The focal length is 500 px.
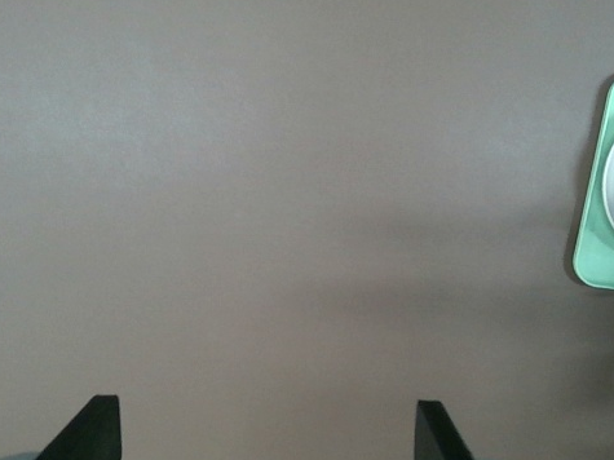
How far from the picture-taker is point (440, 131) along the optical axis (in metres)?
0.603

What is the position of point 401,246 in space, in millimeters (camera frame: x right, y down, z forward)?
(115, 20, 615)

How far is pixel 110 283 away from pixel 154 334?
0.265 feet

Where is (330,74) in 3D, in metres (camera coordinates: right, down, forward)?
(0.027, -0.182, 0.588)

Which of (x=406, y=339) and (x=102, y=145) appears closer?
(x=102, y=145)

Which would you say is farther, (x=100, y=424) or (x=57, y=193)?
(x=57, y=193)

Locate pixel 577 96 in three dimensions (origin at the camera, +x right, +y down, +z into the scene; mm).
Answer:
(327, -162, 609)

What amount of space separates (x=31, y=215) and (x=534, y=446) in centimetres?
69.8

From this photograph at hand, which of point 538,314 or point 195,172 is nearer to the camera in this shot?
point 195,172

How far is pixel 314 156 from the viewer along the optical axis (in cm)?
59.7

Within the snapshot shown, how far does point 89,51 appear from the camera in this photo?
0.568 metres

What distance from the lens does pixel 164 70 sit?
57.6cm

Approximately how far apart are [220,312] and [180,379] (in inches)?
3.92

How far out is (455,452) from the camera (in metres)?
0.119

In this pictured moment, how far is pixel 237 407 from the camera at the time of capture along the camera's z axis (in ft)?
2.047

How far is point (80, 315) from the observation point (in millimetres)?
600

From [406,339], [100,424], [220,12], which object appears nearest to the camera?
[100,424]

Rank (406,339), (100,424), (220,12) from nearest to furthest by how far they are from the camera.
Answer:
1. (100,424)
2. (220,12)
3. (406,339)

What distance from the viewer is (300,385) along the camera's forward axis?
62.6 cm

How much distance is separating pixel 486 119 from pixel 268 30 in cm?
27.9

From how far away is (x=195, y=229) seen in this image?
59.7 centimetres

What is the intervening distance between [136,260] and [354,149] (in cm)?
29.3

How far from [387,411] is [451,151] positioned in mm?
336
